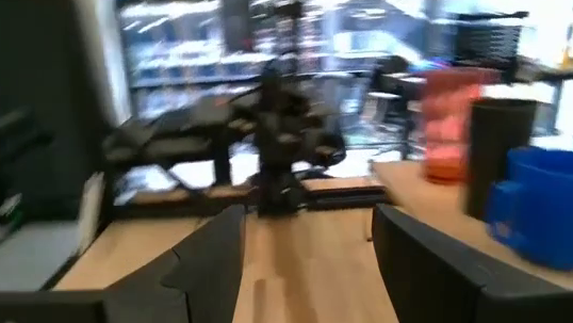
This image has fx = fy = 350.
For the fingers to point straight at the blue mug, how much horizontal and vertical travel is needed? Right by 21.5 cm, down by 9.1 cm
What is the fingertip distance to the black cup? 32.9 cm
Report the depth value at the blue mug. 28.7 cm
